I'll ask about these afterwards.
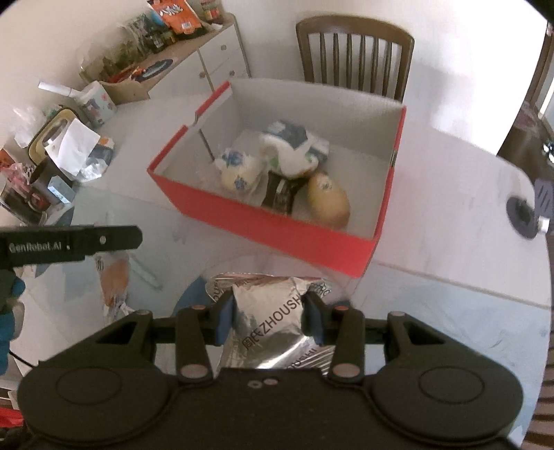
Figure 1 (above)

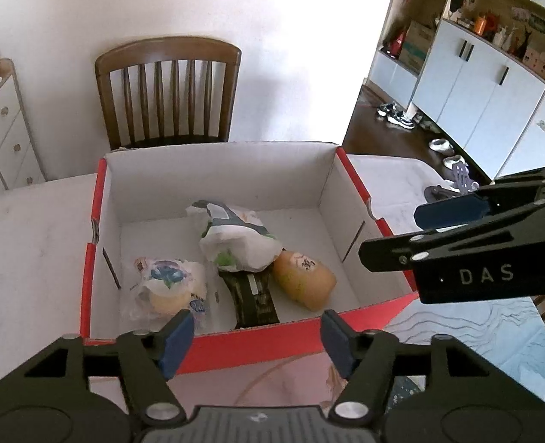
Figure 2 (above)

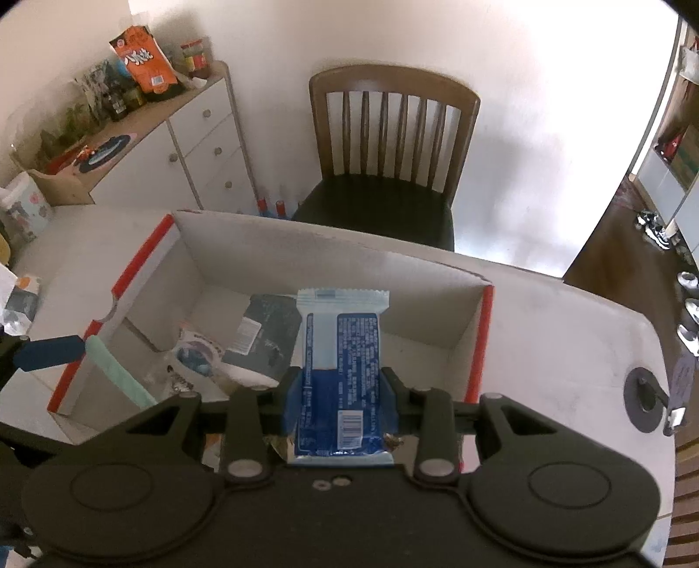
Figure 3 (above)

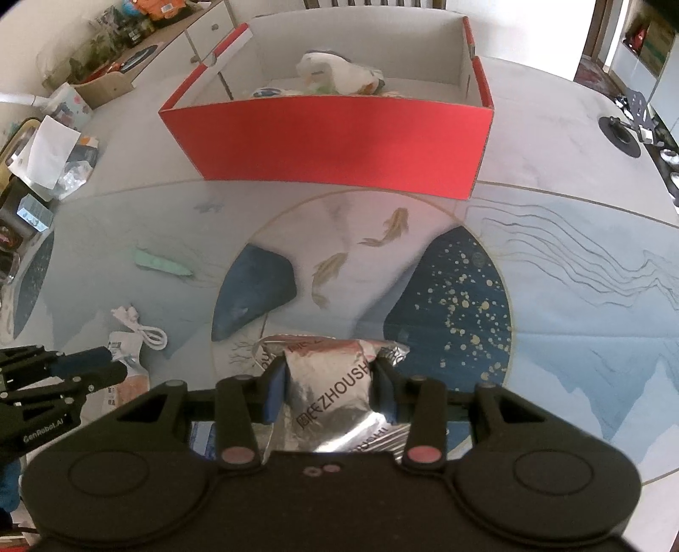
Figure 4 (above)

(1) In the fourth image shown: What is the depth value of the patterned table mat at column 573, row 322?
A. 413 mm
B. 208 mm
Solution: B. 208 mm
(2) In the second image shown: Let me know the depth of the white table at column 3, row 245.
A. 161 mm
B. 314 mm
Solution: B. 314 mm
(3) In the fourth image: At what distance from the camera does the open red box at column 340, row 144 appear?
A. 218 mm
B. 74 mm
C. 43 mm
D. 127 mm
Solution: A. 218 mm
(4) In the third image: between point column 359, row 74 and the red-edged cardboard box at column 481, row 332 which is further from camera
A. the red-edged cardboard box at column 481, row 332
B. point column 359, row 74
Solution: B. point column 359, row 74
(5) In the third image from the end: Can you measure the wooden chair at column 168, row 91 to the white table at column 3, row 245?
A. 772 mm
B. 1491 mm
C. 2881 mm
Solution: A. 772 mm
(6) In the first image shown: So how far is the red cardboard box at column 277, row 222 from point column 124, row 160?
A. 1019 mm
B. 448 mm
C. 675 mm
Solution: B. 448 mm
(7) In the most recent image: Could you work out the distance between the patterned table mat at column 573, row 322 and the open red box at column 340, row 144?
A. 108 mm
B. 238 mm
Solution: B. 238 mm
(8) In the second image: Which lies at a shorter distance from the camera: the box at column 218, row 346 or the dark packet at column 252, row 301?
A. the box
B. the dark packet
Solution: A. the box
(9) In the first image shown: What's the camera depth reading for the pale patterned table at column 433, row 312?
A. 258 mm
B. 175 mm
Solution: A. 258 mm
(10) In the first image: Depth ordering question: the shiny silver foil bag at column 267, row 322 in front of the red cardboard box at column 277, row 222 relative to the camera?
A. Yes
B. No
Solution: A. Yes
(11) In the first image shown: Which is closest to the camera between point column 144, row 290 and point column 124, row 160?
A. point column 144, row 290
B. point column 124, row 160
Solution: A. point column 144, row 290
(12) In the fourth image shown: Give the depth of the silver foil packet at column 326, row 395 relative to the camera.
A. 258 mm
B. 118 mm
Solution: B. 118 mm
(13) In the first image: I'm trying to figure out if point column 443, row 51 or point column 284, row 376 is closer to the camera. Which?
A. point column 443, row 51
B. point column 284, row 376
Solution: B. point column 284, row 376
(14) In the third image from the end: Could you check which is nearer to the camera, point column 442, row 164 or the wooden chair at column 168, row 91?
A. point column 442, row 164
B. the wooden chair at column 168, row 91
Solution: B. the wooden chair at column 168, row 91
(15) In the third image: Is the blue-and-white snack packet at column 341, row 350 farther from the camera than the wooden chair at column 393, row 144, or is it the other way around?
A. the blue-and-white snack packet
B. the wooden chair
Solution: B. the wooden chair
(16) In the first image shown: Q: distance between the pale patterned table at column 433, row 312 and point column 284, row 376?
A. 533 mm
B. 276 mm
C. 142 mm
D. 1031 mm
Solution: B. 276 mm
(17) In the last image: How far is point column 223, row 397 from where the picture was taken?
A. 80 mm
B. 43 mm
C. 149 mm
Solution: A. 80 mm
